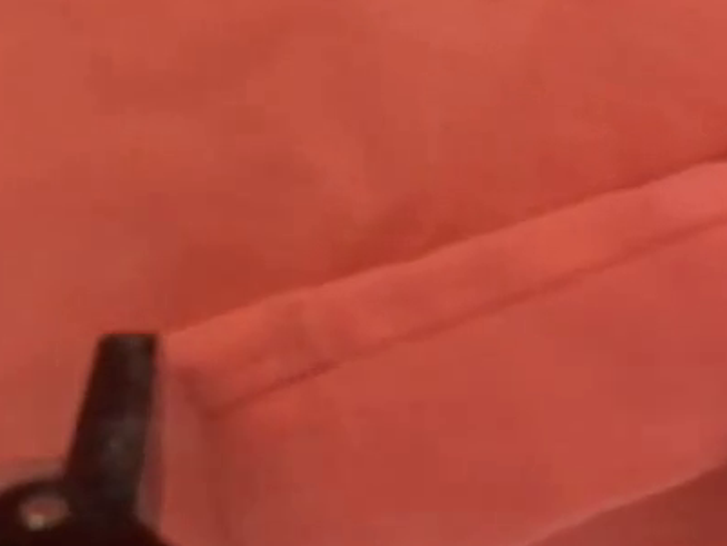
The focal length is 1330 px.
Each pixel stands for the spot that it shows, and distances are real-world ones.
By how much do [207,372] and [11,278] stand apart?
1.13 inches

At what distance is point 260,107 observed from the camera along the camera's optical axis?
0.531 ft

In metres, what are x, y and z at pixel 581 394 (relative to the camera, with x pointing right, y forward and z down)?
(0.026, 0.163, 0.014)

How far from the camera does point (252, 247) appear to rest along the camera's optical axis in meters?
0.17

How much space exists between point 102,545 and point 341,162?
67 mm

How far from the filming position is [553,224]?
0.16 metres

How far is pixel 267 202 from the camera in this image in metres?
0.16

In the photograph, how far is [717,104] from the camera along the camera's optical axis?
162 mm

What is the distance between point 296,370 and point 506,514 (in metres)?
0.03

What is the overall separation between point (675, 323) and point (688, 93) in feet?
0.09

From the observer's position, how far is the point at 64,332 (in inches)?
6.66

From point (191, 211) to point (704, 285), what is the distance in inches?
2.45

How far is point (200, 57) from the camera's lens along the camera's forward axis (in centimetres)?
16.0

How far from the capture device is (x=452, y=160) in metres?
0.16

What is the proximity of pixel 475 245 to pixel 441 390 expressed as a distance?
18 mm

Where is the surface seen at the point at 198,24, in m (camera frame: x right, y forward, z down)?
(-0.020, 0.159, -0.030)

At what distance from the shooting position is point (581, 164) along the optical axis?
0.540 feet

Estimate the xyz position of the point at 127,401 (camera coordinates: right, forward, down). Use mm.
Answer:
(-25, 138, 13)
